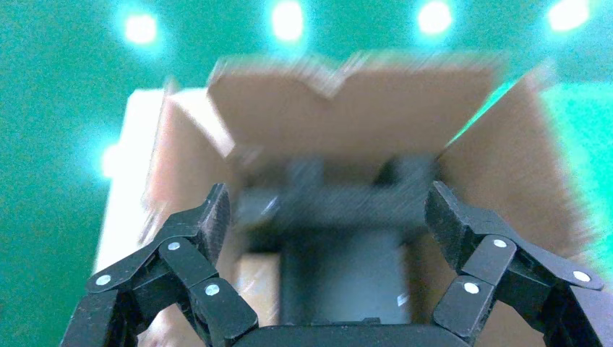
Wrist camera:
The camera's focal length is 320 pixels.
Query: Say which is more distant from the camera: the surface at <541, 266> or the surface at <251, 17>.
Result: the surface at <251, 17>
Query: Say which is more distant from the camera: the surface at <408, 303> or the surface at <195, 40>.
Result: the surface at <195, 40>
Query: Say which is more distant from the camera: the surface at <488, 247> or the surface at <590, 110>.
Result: the surface at <590, 110>
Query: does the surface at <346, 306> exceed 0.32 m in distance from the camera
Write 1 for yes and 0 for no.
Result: 1
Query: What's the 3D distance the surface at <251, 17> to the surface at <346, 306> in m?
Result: 0.440 m
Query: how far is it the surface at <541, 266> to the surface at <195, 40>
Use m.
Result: 0.505 m
